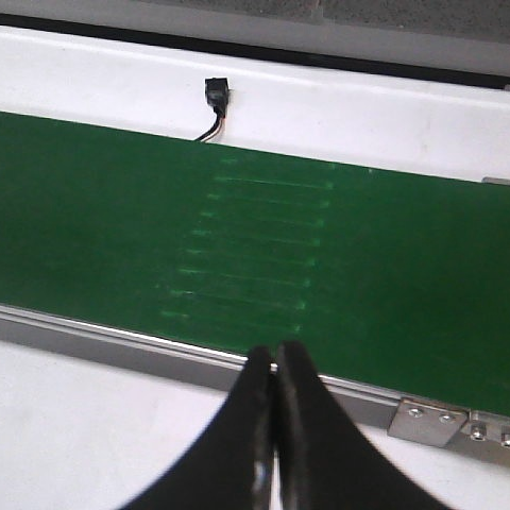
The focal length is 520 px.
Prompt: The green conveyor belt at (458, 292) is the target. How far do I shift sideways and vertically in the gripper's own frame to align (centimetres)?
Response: Right: 10.0 cm and down: 6.0 cm.

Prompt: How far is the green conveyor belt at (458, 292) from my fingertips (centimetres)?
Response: 20.7 cm.

